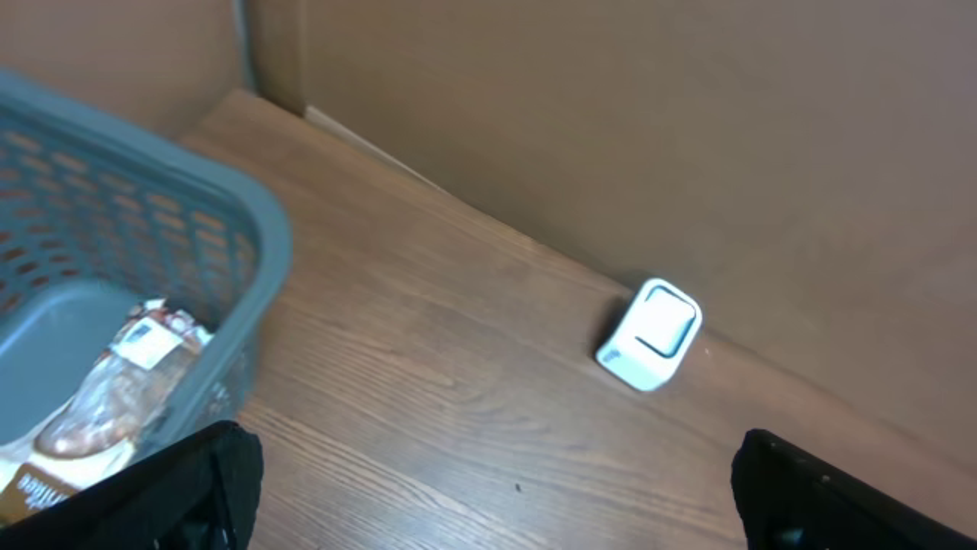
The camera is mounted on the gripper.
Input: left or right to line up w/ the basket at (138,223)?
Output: left
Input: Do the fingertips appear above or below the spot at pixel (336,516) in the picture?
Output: above
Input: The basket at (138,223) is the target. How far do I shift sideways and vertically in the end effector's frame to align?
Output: left: 28.4 cm; down: 6.4 cm
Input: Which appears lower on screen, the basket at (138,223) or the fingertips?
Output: the fingertips
